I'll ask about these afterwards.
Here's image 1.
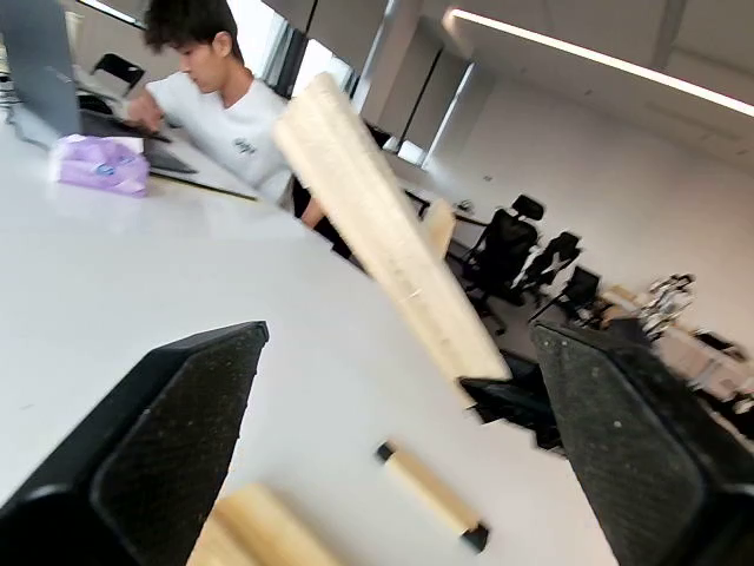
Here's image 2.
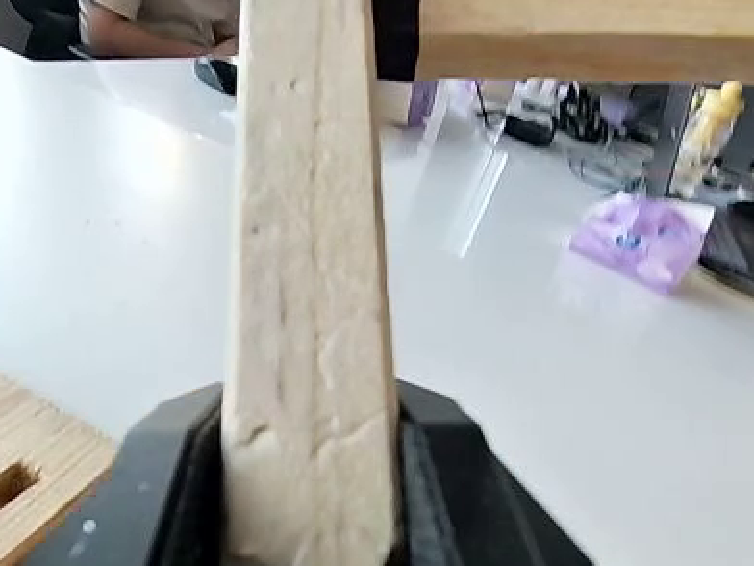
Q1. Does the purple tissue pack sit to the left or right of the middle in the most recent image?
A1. Right

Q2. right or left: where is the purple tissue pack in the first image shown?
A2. Left

